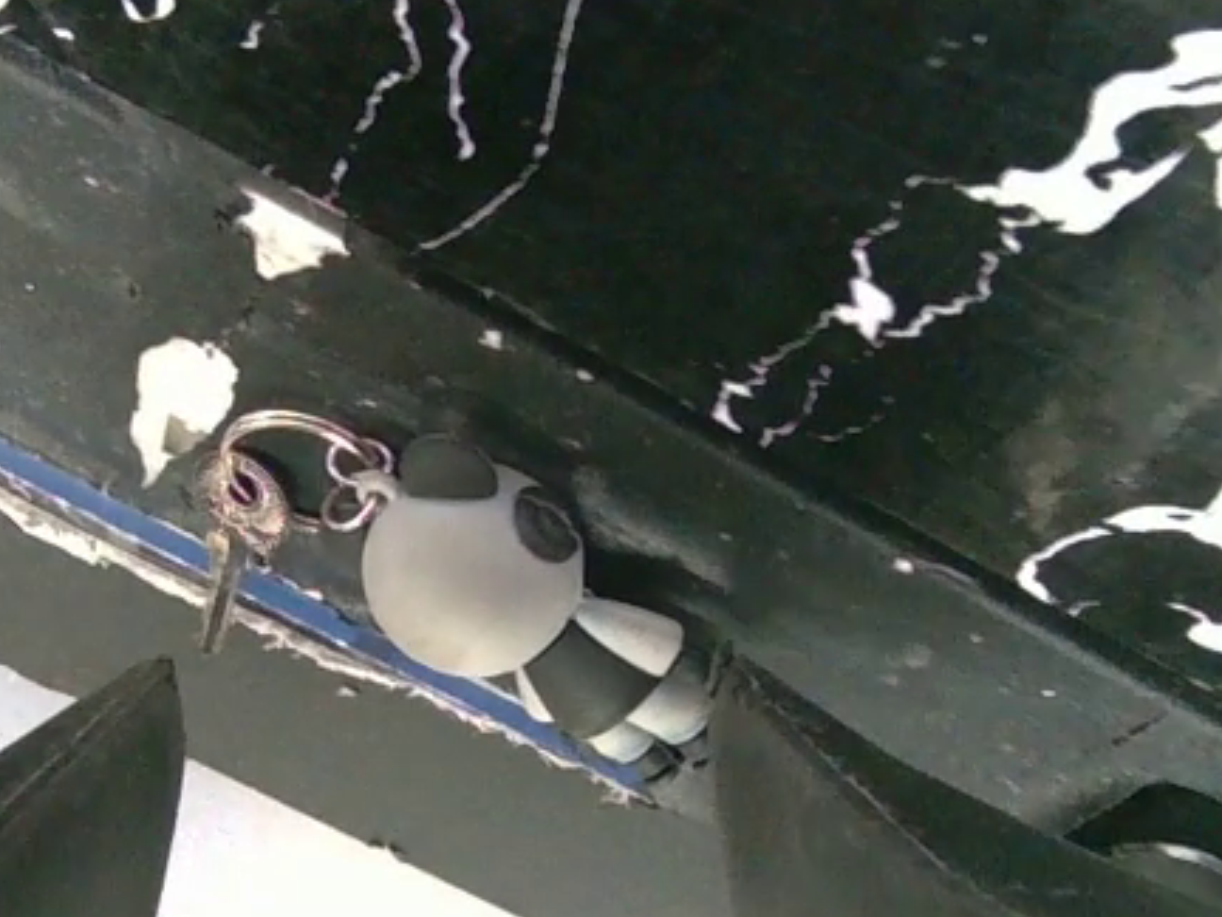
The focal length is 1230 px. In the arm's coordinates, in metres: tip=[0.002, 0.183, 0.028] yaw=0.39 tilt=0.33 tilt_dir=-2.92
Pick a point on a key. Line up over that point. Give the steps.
Key: pixel (241, 496)
Where the gripper would land: (447, 673)
Offset right in the picture ≈ -0.033 m
Offset up in the picture ≈ 0.006 m
Picture right, in the arm's axes = (cos(yaw), sin(yaw)) = (cos(0.39), sin(0.39)) = (0.925, 0.380)
Picture up, in the arm's axes = (-sin(yaw), cos(yaw)) = (-0.380, 0.925)
Move = offset right × picture right + offset up × picture up = -0.033 × (0.925, 0.380) + 0.006 × (-0.380, 0.925) = (-0.033, -0.007) m
New position = tip + move = (0.002, 0.183) + (-0.033, -0.007) = (-0.031, 0.176) m
Length of the move = √((-0.033)² + (-0.007)²) = 0.034 m
Already lined up (within 0.02 m)? 0.034 ≥ 0.02, so no
